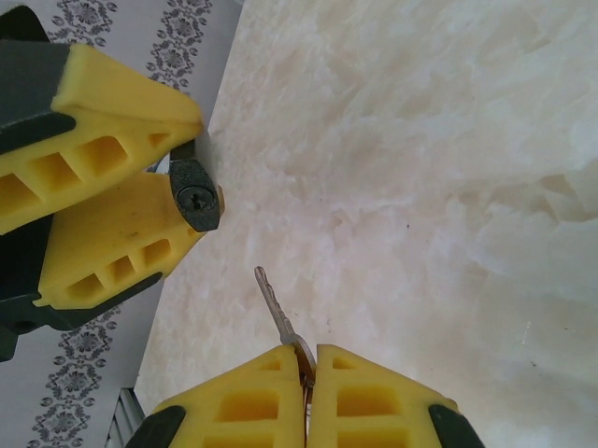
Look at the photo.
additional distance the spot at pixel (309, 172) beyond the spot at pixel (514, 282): 0.150 m.
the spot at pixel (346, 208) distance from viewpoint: 0.250 m.
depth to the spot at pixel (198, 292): 0.427 m.
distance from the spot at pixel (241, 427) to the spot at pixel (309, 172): 0.254 m.
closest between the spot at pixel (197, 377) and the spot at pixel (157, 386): The spot at pixel (197, 377).
